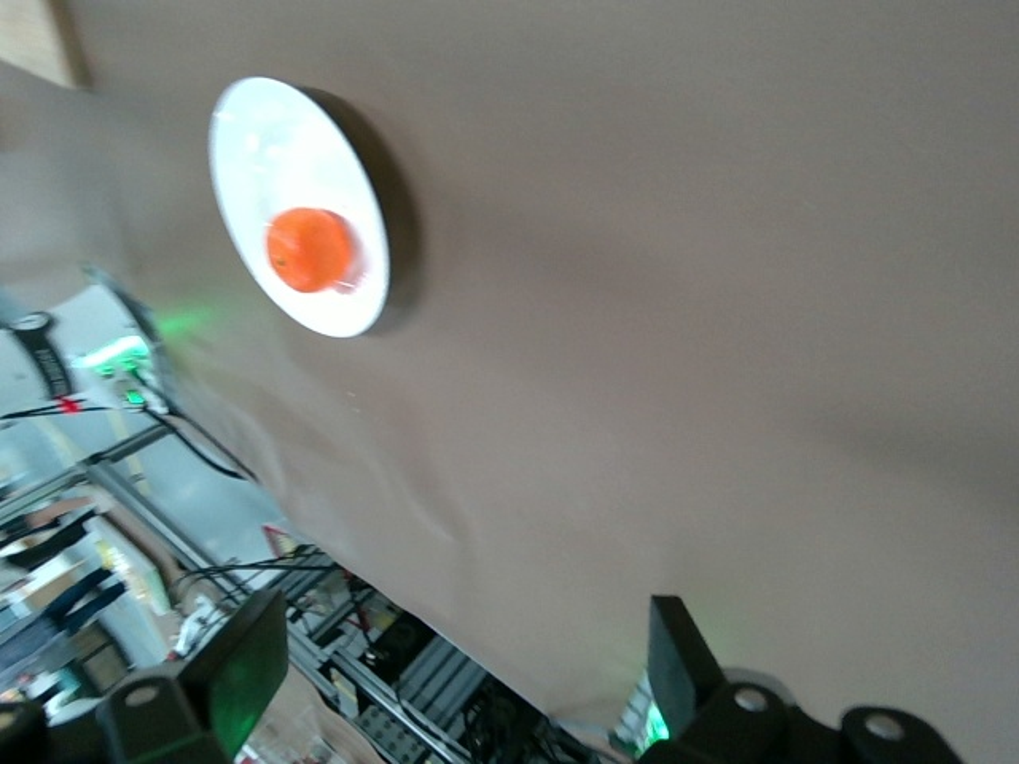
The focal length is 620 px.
The camera depth at the orange is 518 mm.
The real width of the orange is roughly 71 mm.
The direct distance between the plate at (281, 155) and the orange at (309, 242) works out to 89 mm.
In camera coordinates, the plate has a depth of 536 mm.
